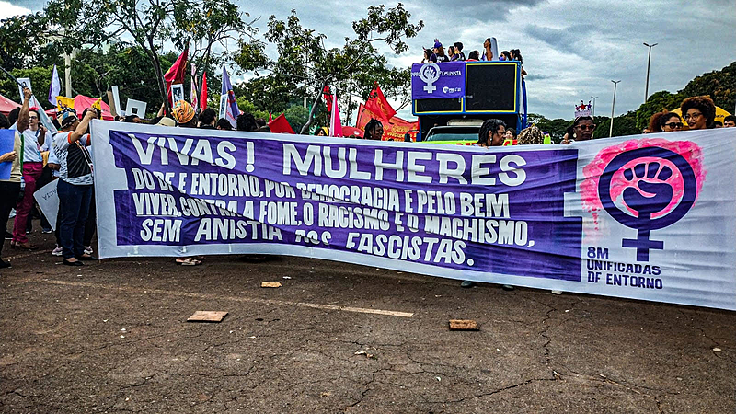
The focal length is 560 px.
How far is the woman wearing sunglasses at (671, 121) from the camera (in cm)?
616.0
